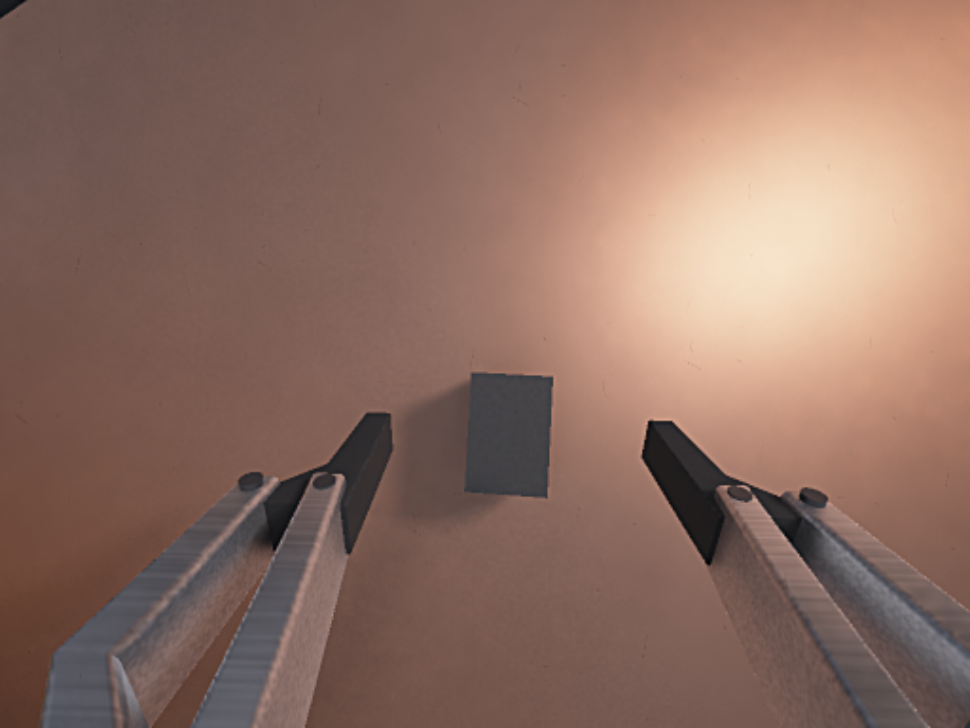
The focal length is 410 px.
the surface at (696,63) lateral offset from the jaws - right: 106 mm
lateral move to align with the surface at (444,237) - left: 35 mm
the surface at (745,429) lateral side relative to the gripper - right
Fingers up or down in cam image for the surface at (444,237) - up
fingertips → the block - 61 mm
